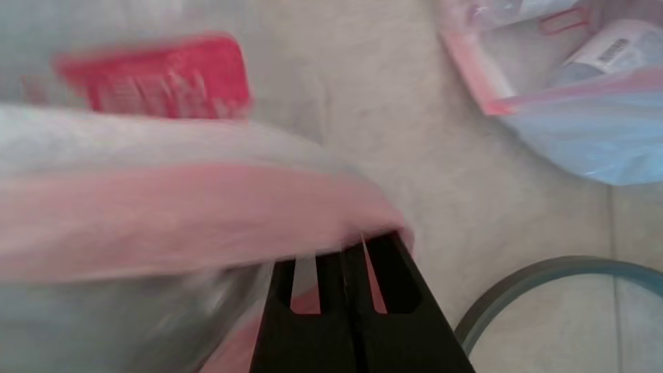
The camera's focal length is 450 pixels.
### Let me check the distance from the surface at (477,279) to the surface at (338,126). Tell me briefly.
Somewhere around 169 millimetres.

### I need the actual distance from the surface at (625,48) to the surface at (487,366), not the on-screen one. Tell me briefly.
Approximately 255 millimetres.

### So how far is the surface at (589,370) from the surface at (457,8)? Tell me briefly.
About 310 millimetres apart.

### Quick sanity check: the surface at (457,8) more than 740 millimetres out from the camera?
No

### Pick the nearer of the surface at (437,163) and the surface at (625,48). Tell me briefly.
The surface at (625,48) is nearer the lens.

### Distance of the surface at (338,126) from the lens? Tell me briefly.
It's about 371 millimetres away.

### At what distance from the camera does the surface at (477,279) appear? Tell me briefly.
Roughly 375 millimetres from the viewpoint.

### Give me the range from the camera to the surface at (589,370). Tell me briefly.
It's about 379 millimetres away.

